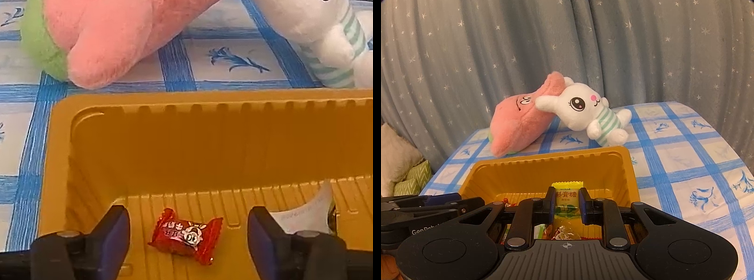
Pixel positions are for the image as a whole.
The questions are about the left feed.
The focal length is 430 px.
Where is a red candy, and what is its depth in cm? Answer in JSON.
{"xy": [184, 235], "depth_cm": 23.5}
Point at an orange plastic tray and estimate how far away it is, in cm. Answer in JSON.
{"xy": [248, 114], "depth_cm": 25.8}
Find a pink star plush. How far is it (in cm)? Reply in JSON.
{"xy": [133, 0], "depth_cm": 31.1}
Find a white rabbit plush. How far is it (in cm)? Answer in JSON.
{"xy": [323, 6], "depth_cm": 32.2}
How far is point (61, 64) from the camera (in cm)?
33.8
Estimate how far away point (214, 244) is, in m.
0.236
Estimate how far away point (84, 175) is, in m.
0.230
